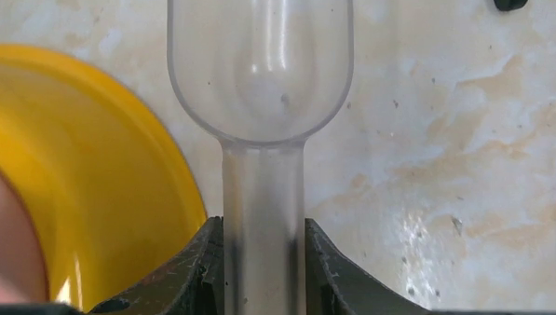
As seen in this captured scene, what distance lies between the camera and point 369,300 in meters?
0.08

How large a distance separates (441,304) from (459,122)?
72mm

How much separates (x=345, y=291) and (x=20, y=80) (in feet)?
0.47

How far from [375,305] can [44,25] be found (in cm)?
18.7

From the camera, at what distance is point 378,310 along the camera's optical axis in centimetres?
7.0

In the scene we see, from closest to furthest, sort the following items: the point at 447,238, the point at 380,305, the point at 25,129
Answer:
the point at 380,305
the point at 25,129
the point at 447,238

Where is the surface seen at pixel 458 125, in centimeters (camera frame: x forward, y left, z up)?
(16.3, -7.3, 1.3)

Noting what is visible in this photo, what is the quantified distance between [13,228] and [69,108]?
5.1 cm

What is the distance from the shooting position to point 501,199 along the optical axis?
6.21 inches

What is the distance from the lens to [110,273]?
12.8 centimetres

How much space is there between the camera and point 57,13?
0.18 m

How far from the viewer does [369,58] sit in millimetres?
170

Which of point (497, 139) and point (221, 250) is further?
point (497, 139)

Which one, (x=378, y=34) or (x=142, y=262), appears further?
(x=378, y=34)

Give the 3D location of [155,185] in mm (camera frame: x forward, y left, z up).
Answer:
(156, 47, -11)

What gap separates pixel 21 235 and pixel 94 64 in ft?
0.28

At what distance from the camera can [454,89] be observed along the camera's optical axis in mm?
165

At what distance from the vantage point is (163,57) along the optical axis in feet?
0.58

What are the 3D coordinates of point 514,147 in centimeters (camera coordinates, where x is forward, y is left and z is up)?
(16.0, -9.4, 0.4)

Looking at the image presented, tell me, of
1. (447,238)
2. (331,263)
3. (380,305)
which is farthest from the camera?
(447,238)

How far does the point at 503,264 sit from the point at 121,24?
0.617 ft

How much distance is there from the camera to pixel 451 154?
0.16m

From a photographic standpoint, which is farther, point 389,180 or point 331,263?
point 389,180
